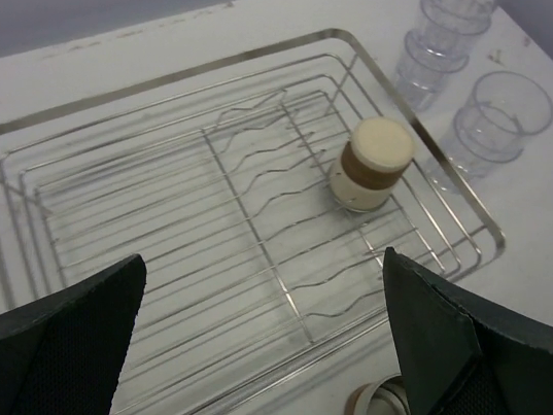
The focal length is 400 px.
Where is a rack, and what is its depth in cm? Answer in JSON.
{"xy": [193, 169], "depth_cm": 48.2}
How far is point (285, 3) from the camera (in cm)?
63.0
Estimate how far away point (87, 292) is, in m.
0.104
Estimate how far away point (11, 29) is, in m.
0.533
